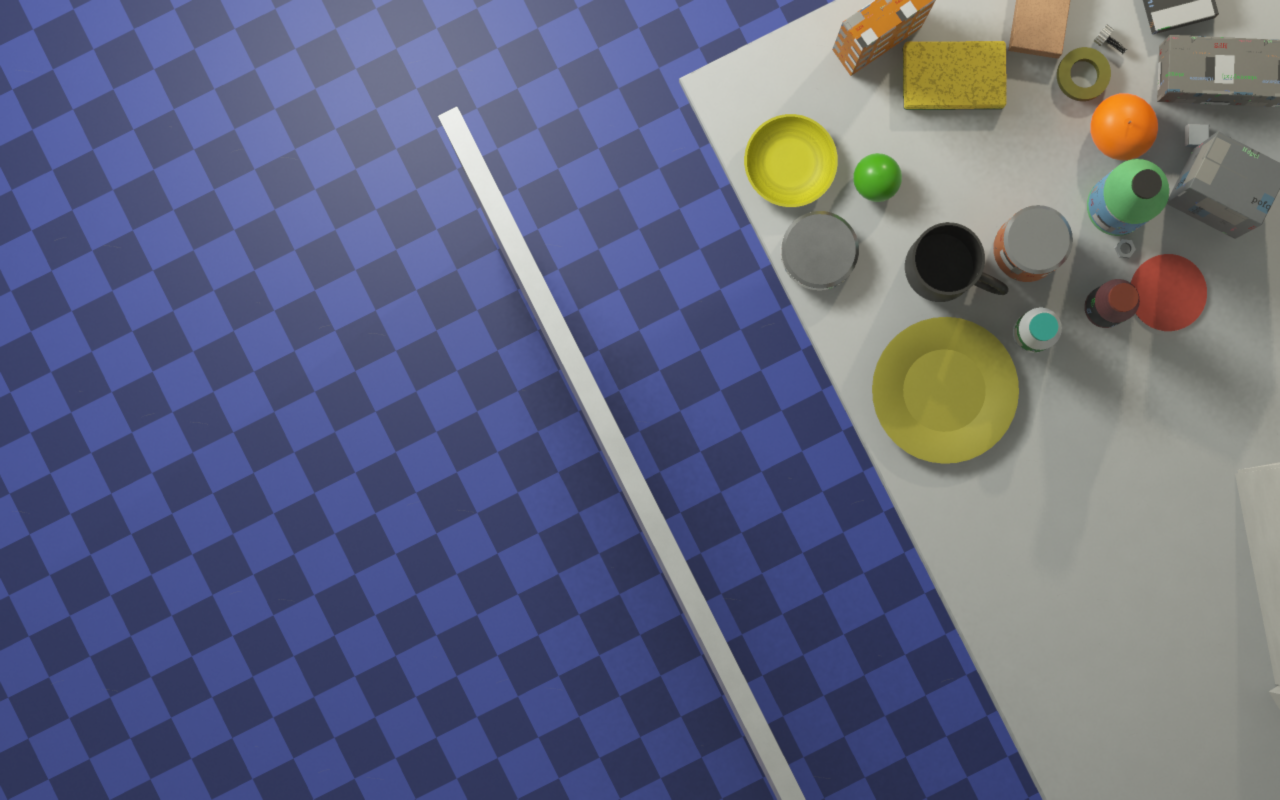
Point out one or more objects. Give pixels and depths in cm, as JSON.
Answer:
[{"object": "cube", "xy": [1196, 134], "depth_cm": 350.3}, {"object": "box", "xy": [1227, 185], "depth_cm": 337.0}]

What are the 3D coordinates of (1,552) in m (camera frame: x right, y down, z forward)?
(-0.830, 0.198, 4.151)

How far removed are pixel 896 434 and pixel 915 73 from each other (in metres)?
0.397

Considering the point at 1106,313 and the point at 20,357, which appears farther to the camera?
the point at 20,357

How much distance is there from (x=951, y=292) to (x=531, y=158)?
0.917m

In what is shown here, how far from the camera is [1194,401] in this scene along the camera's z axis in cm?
351.2

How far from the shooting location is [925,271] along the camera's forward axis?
351.5 cm

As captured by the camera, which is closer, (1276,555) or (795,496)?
(1276,555)

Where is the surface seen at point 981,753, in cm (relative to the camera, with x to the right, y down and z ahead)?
(44.3, 45.8, 413.9)

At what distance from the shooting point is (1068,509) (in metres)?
3.507

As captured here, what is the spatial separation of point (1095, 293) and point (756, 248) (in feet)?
2.645

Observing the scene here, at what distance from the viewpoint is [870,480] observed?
4156 millimetres

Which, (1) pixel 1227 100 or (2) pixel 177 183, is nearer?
(1) pixel 1227 100

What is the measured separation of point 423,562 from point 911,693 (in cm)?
65.6

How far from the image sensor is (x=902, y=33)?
3.456 meters

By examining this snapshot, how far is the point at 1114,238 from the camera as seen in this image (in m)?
3.521

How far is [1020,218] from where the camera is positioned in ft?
11.192

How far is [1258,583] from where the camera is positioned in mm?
3488
